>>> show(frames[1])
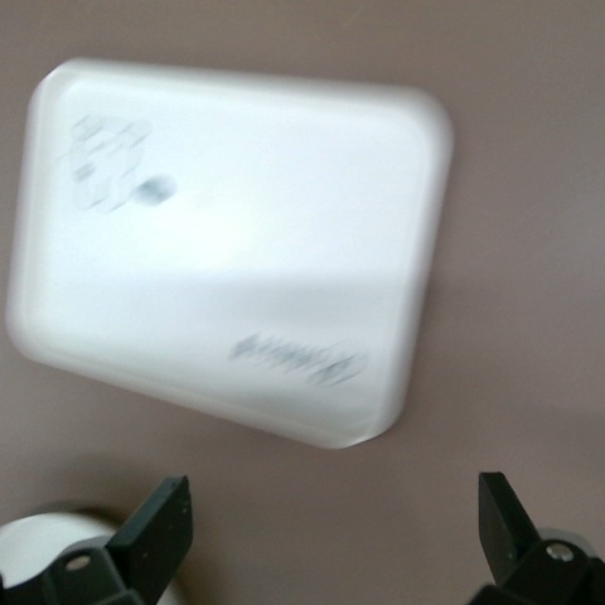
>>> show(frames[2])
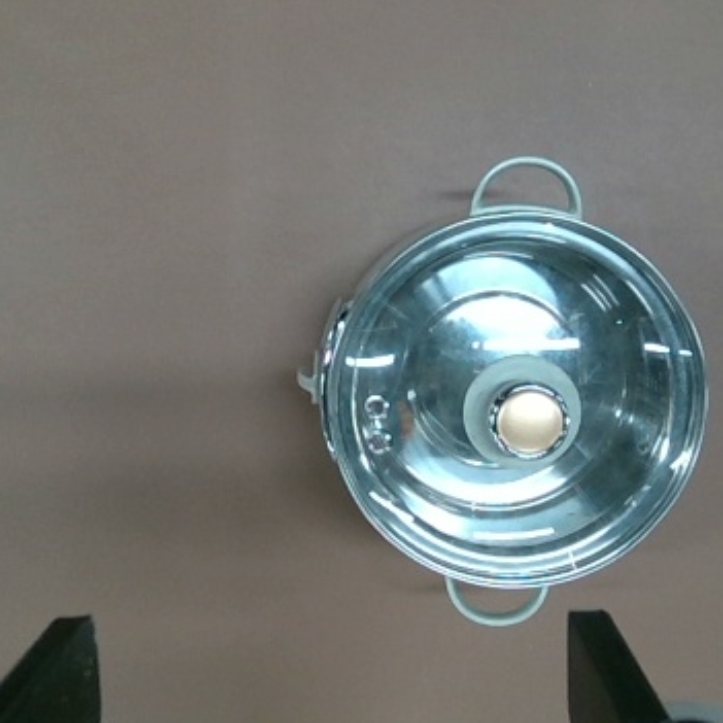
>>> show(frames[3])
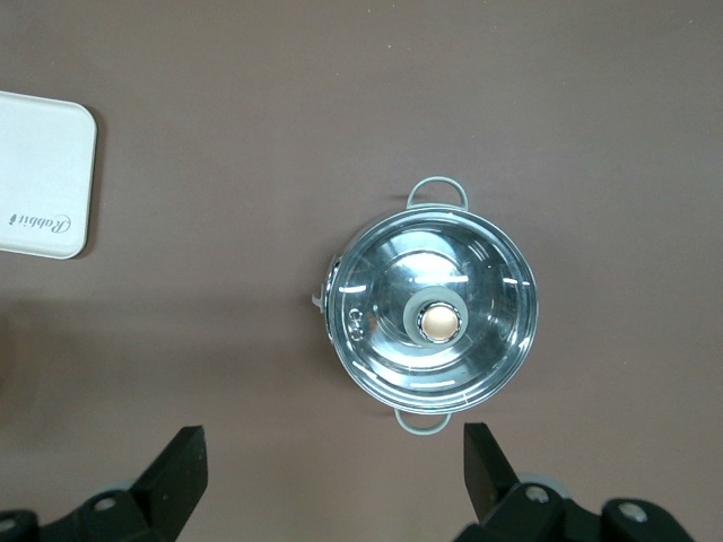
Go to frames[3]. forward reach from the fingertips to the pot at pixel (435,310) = 11.3 inches.
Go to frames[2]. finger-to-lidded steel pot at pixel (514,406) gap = 12.0 inches.
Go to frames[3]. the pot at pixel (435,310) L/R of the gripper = Right.
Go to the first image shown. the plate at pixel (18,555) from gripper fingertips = 13.8 inches.
